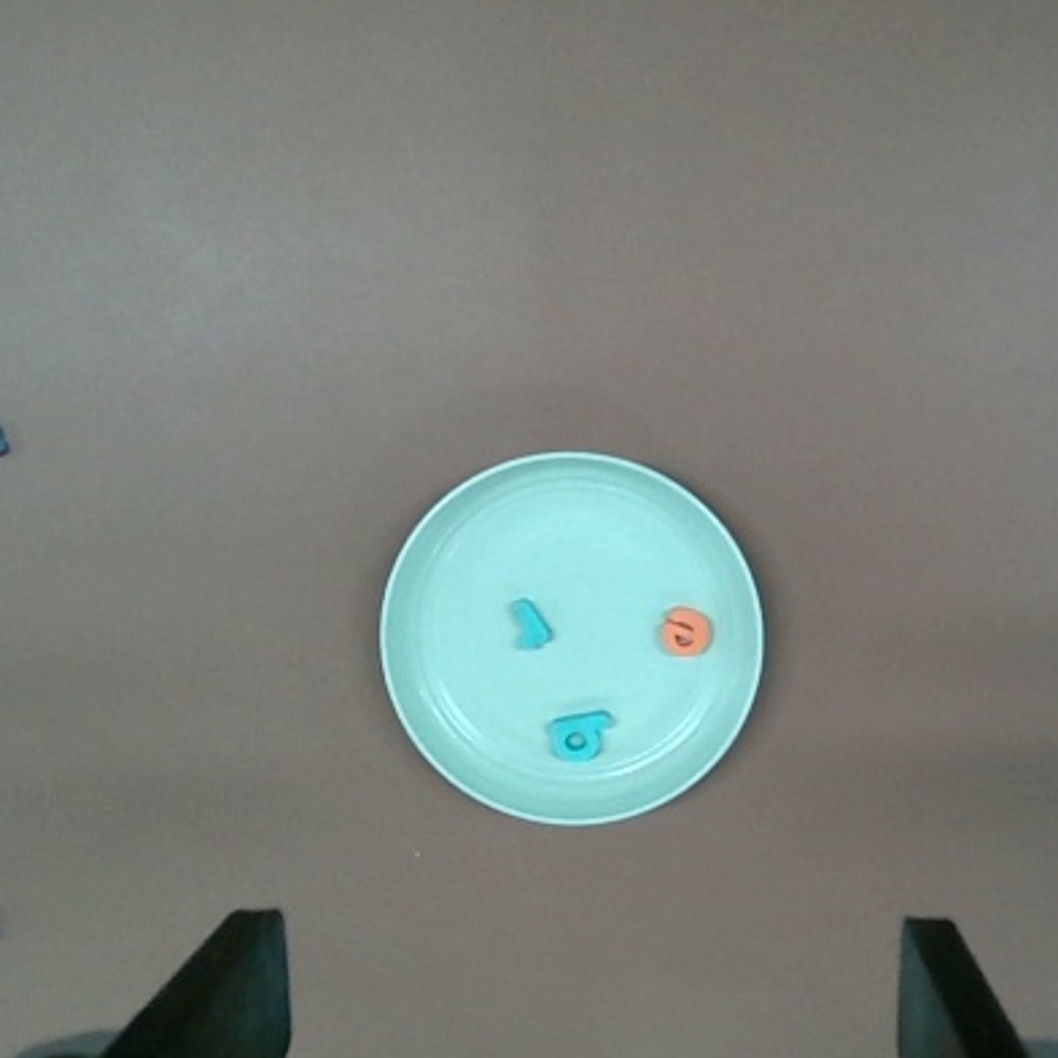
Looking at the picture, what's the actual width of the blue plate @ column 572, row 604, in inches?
That'd be about 7.9 in.
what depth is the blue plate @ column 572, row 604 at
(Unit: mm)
The camera is 559 mm from the blue plate @ column 572, row 604.
